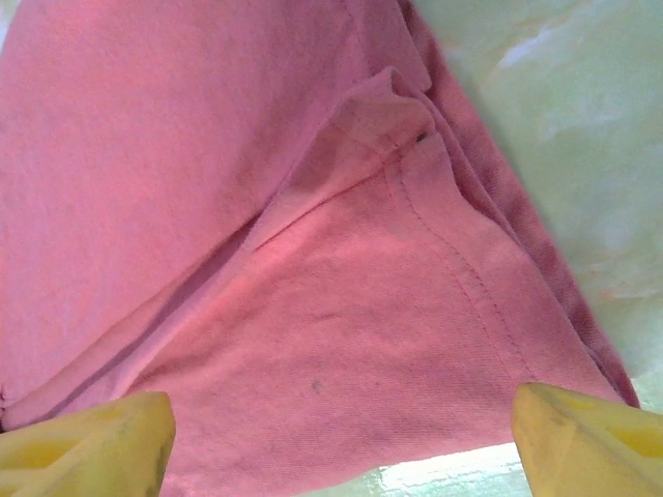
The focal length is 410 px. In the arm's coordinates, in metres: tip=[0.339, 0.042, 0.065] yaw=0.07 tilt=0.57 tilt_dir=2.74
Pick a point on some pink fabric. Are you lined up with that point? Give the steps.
Pink fabric: at (267, 222)
Spot straight below the gripper: (416, 329)
Offset right in the image ≈ -0.054 m
Offset up in the image ≈ 0.036 m
Image right, in the arm's axes = (cos(yaw), sin(yaw)) = (cos(0.07), sin(0.07)) = (0.998, 0.070)
Image up, in the arm's axes = (-sin(yaw), cos(yaw)) = (-0.070, 0.998)
Move = offset right × image right + offset up × image up = -0.054 × (0.998, 0.070) + 0.036 × (-0.070, 0.998) = (-0.056, 0.032) m
Target = tip + move = (0.339, 0.042) + (-0.056, 0.032) = (0.283, 0.074) m
Distance to move = √((-0.056)² + 0.032²) = 0.064 m
Lined up (within 0.02 m)? 0.064 ≥ 0.02, so no
